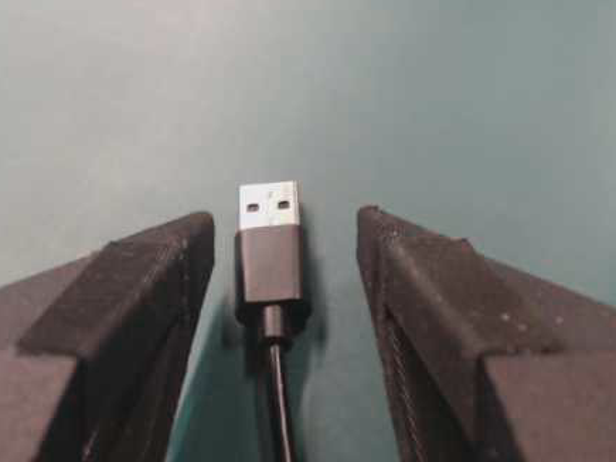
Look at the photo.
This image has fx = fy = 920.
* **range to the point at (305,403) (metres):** 0.141
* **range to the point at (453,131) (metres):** 0.164
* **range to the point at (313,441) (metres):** 0.133
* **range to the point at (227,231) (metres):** 0.164
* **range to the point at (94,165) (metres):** 0.174
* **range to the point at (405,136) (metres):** 0.165
